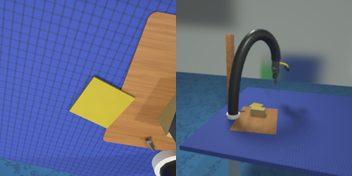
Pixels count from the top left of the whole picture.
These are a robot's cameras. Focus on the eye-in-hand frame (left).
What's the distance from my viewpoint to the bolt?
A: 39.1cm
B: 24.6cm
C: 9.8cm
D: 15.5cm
A

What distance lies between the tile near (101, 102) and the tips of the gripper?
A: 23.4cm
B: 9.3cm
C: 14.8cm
A

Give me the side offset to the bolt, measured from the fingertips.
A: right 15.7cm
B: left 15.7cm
A

